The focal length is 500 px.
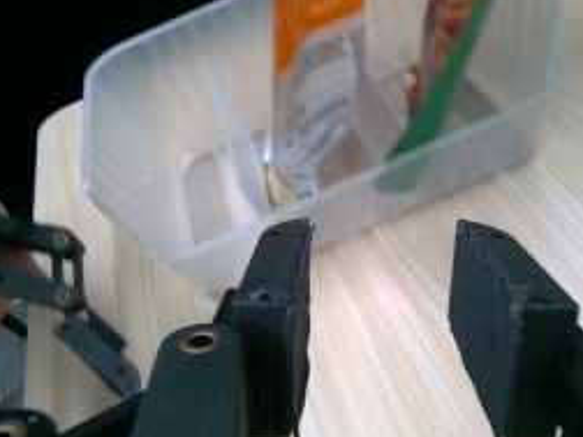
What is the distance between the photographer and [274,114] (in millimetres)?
218

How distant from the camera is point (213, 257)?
253 mm

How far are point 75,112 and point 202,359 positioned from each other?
0.46 meters

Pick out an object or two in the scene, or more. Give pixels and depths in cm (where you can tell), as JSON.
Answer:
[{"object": "orange-and-white pouch", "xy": [320, 49], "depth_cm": 24.7}, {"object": "green-and-orange snack bag", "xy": [449, 24]}]

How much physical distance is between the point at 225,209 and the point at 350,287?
0.358ft

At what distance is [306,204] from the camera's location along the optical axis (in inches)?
9.55

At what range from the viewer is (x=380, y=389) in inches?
8.94

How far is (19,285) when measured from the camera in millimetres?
193

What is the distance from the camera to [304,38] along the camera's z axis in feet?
0.76

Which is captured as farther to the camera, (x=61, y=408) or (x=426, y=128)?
(x=61, y=408)

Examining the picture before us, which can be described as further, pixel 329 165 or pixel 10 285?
pixel 329 165

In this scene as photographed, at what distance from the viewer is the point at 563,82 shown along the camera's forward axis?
308 mm

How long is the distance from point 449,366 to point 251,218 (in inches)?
6.04

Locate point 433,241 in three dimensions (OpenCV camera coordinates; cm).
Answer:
(7.7, 1.3, 26.6)

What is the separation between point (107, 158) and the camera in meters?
0.27

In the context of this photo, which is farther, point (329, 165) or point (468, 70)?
point (468, 70)

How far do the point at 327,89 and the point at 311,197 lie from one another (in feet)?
0.19

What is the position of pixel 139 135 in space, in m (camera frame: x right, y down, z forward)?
(-0.096, -0.053, 0.329)
